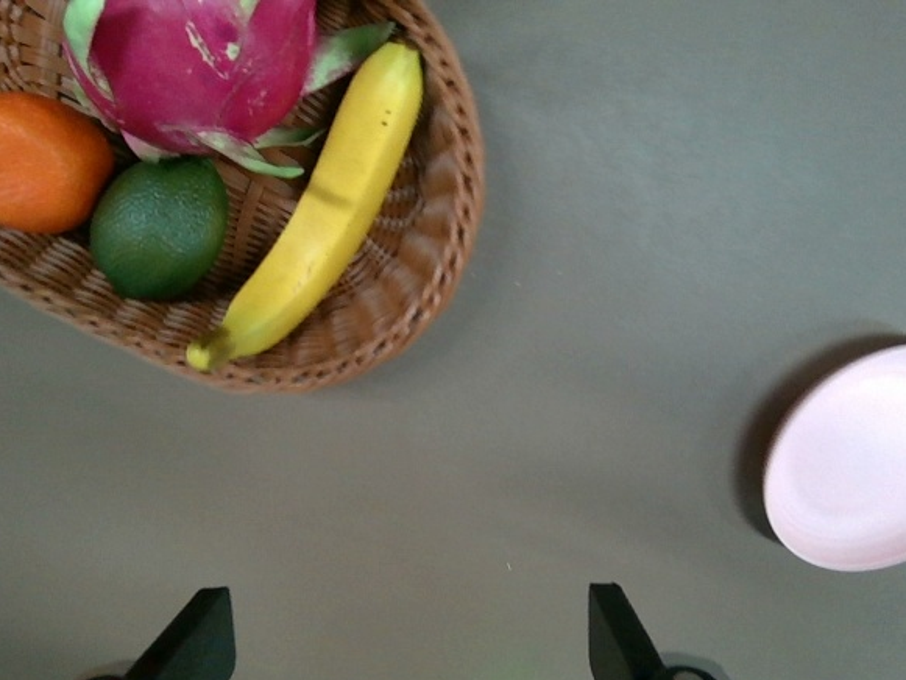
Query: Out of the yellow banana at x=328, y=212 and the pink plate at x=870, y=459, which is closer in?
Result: the yellow banana
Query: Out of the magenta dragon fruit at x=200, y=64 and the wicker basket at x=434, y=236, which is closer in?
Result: the magenta dragon fruit
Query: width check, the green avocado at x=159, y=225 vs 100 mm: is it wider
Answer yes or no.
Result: no
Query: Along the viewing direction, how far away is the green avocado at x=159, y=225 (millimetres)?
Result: ~311 mm
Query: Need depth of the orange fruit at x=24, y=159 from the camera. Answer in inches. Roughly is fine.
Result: ~11 in
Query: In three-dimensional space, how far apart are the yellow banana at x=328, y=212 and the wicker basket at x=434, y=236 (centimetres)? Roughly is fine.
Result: ~6 cm
